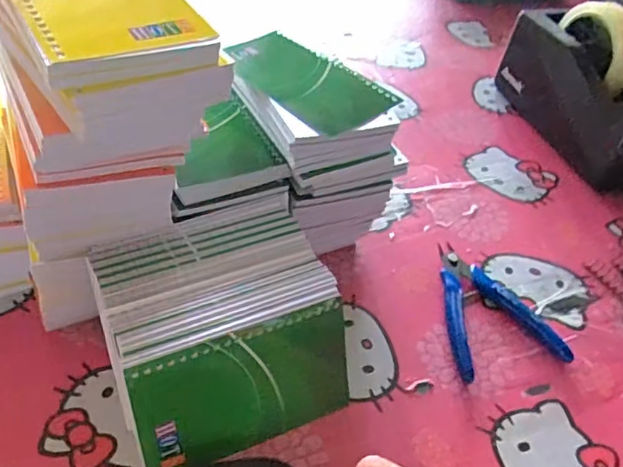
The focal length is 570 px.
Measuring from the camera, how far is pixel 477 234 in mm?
500

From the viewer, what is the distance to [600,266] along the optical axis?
484 millimetres

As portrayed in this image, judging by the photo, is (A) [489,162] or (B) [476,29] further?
(B) [476,29]

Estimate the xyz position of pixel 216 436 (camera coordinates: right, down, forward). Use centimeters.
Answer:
(-5.4, 11.5, 32.4)

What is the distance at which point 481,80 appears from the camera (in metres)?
0.698

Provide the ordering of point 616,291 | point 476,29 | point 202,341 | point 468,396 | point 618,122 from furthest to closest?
1. point 476,29
2. point 618,122
3. point 616,291
4. point 468,396
5. point 202,341

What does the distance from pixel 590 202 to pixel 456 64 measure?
25.9 cm

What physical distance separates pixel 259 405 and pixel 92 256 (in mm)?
131

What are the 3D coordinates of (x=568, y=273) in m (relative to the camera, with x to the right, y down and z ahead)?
(0.210, 0.033, 0.483)

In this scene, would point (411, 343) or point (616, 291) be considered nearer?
point (411, 343)

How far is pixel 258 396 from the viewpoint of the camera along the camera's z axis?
33.3 centimetres

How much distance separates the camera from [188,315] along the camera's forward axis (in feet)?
1.036

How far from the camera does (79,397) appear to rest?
1.131 feet

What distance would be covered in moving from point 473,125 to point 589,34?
0.449 ft

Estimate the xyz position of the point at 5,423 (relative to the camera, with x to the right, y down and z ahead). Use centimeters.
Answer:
(-17.9, 11.2, 32.7)

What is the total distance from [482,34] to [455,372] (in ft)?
1.793

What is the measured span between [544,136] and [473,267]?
234 millimetres

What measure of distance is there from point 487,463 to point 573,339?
13.2cm

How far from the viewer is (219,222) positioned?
1.209 ft

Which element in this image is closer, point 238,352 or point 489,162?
point 238,352

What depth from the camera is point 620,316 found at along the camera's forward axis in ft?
1.495

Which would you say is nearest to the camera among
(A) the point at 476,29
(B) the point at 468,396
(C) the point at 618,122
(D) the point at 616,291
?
(B) the point at 468,396

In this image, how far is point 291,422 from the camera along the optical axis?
0.349m
